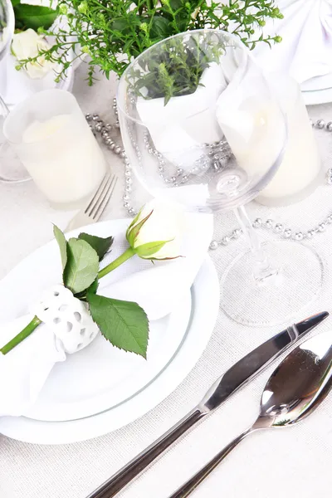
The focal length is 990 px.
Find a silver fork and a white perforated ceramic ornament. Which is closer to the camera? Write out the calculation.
Silver fork: at (95, 203), depth ≈ 76.8 cm
White perforated ceramic ornament: at (66, 319), depth ≈ 60.9 cm
Comparison: 60.9 < 76.8
Closer: white perforated ceramic ornament
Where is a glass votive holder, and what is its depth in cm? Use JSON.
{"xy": [295, 151], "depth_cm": 69.3}
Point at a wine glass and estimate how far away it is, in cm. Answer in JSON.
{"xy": [217, 158], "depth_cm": 58.3}
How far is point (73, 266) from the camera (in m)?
0.617
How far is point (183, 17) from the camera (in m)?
0.698
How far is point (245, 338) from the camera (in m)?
0.640
